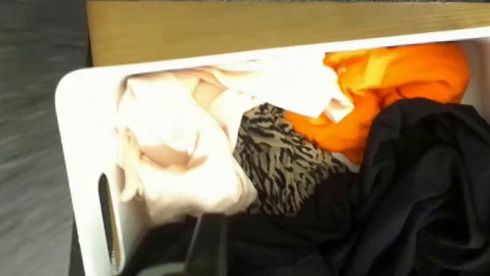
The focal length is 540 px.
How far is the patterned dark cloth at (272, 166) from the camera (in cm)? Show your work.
Real size ≈ 9.0 cm
Edge pixels: (238, 137), (307, 197)
Apparent size = √((307 - 238)² + (197 - 137)²) = 91 px
Depth = focal length · real size / apparent size = 540 · 9.0 / 91 = 53.4 cm
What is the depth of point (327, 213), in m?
0.523
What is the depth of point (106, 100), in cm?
48.1
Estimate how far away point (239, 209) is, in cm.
52.2
